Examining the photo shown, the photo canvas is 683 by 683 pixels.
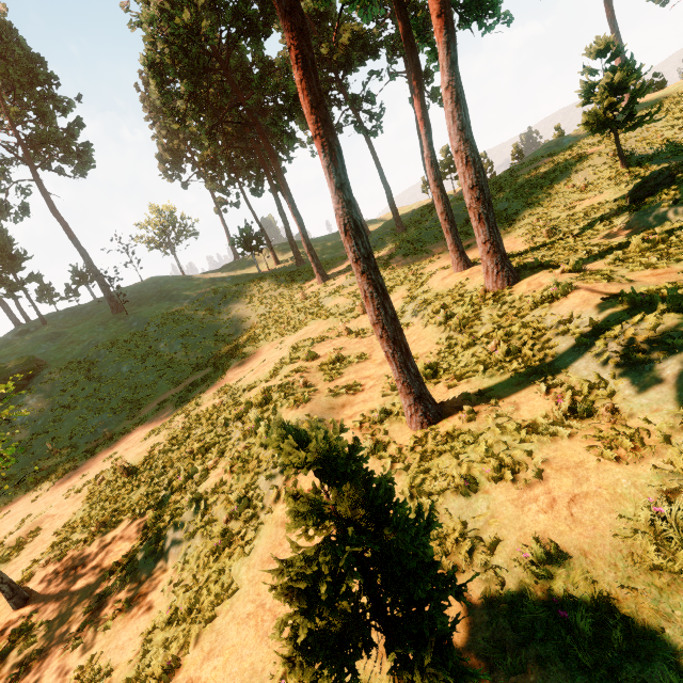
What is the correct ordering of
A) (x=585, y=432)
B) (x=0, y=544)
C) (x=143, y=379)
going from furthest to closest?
1. (x=143, y=379)
2. (x=0, y=544)
3. (x=585, y=432)

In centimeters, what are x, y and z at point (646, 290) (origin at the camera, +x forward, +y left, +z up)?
(764, -682, 113)

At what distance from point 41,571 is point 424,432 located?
1372 centimetres

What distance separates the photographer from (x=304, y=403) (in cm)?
1077

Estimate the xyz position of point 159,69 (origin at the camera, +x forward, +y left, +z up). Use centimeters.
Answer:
(2158, 1150, 1716)

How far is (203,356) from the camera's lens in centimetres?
2805

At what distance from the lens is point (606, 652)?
330 centimetres

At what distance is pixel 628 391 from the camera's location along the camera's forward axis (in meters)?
5.84

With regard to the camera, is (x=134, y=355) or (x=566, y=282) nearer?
(x=566, y=282)

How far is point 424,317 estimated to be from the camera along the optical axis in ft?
45.6

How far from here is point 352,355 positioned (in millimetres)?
13562

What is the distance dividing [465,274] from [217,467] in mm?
12346

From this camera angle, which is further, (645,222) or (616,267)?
(645,222)

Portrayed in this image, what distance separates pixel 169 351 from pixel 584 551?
31.1 metres

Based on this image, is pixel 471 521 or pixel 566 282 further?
pixel 566 282

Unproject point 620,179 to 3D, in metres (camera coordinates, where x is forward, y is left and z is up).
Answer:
(16.67, -13.62, 7.89)

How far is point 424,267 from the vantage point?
800 inches

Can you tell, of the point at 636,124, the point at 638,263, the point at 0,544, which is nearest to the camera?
the point at 638,263

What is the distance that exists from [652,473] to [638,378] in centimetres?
196

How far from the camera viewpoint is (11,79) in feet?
113

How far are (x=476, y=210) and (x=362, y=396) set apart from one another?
23.4ft

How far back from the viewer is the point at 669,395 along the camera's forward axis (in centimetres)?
527

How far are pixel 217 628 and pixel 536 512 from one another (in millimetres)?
5562
